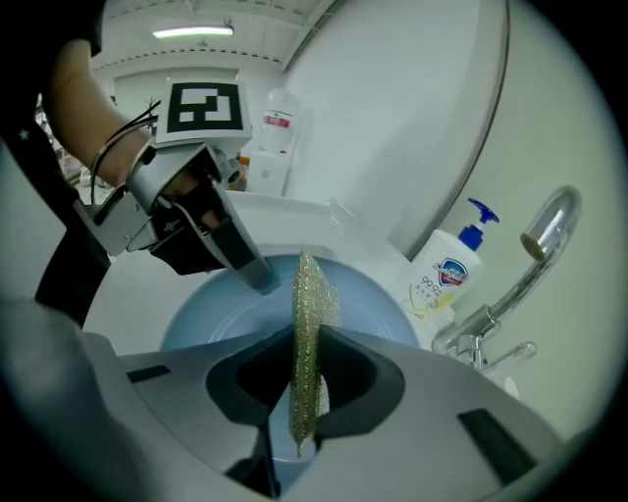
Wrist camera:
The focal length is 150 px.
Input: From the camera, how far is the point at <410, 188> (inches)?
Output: 10.9
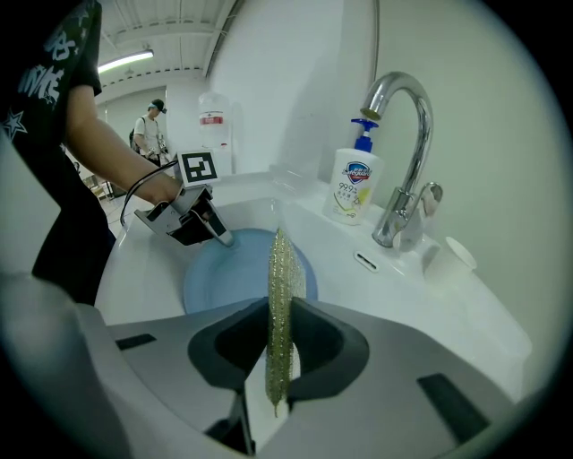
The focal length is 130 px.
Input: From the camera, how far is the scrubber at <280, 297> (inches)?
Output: 3.7
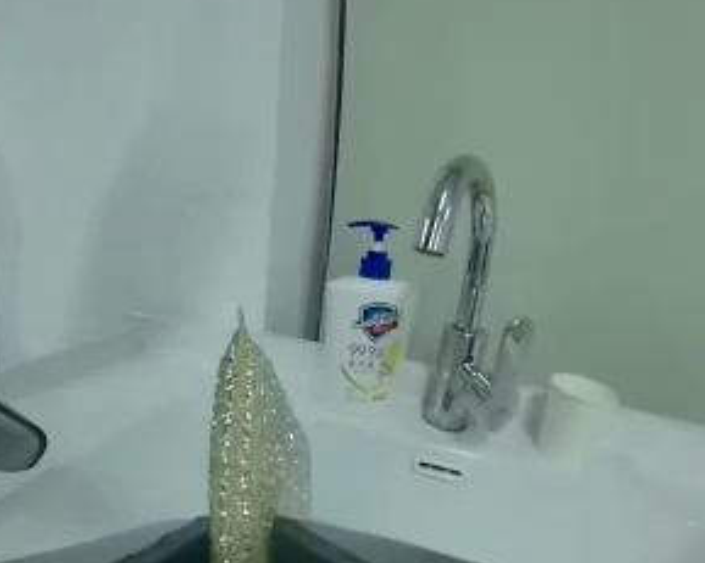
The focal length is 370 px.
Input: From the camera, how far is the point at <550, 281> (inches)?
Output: 21.2
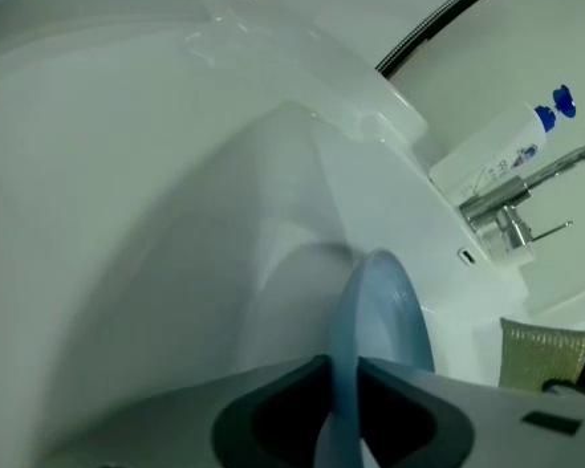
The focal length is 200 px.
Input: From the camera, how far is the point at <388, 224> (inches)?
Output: 8.4
